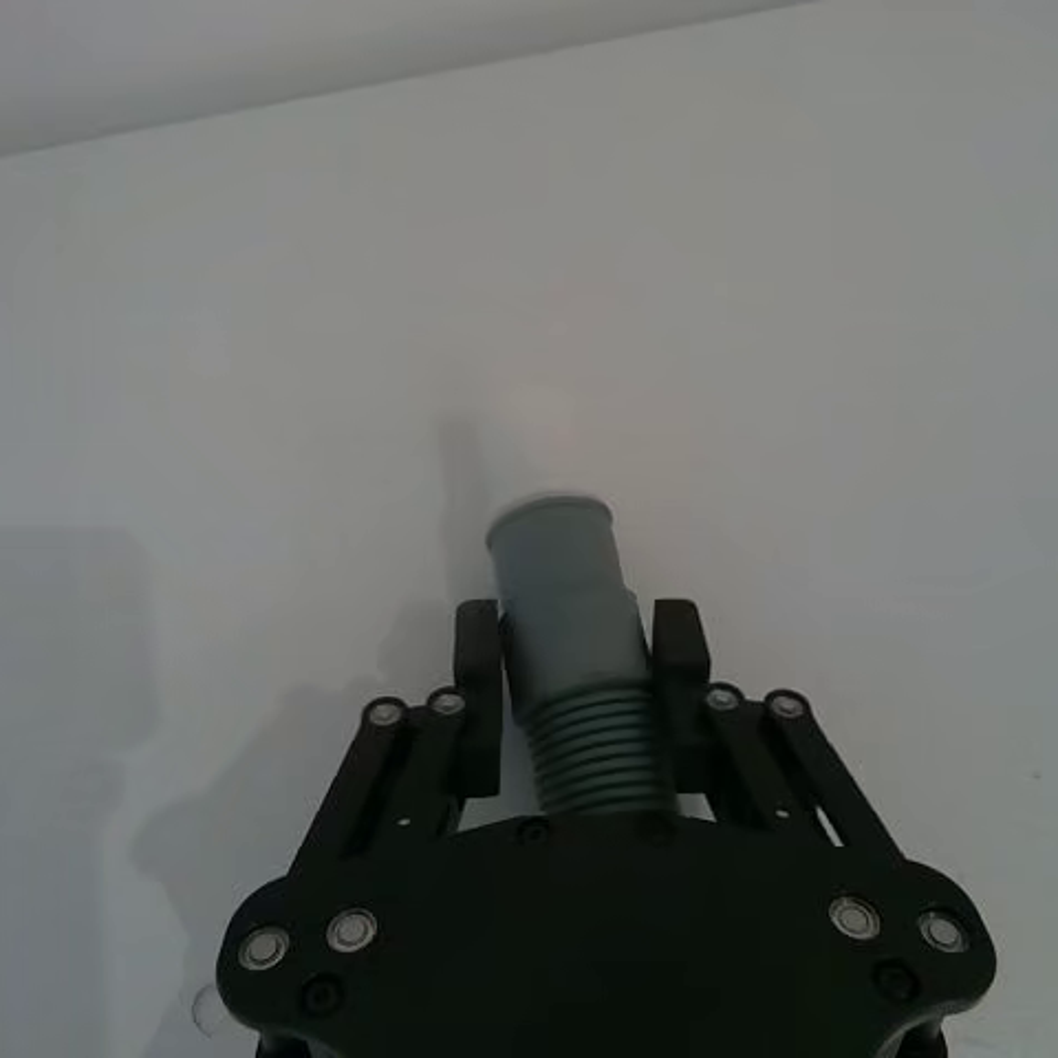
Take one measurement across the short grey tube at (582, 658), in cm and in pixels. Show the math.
Real size ~ 2.5 cm
Edge pixels: (510, 672), (645, 646)
Size in pixels = sqrt((645 - 510)**2 + (672 - 646)**2) = 137 px
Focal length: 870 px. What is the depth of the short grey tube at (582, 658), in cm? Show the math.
Distance = focal length * real size / size in pixels = 870 * 2.5 / 137 = 15.9 cm
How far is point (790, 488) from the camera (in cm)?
19.8
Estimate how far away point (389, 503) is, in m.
0.204
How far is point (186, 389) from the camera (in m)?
0.217
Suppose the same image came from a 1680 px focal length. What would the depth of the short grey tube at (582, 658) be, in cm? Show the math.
Distance = focal length * real size / size in pixels = 1680 * 2.5 / 137 = 30.7 cm
